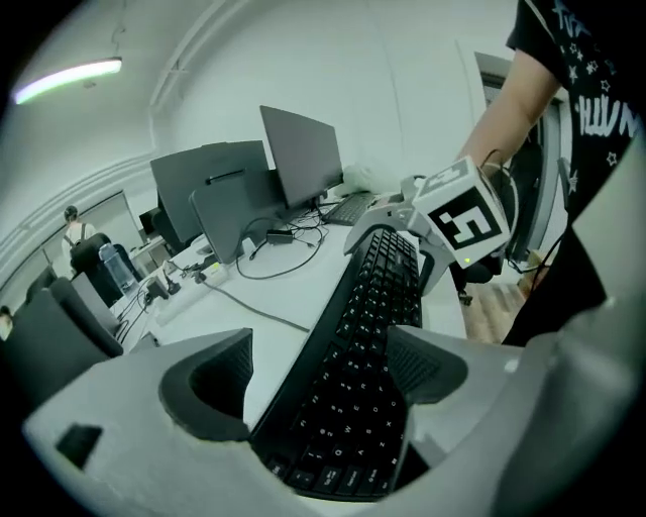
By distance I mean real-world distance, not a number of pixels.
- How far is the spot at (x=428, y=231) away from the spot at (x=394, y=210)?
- approximately 47 millimeters
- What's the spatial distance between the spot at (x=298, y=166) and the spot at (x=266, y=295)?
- approximately 492 millimeters
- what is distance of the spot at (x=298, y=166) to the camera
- approximately 541 millimeters
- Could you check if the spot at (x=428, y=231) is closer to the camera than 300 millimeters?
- yes
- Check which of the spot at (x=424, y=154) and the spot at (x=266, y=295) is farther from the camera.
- the spot at (x=424, y=154)
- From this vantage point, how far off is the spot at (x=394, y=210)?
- approximately 170 millimeters
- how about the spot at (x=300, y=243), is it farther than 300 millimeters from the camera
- yes
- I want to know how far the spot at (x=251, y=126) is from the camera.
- approximately 1156 millimeters
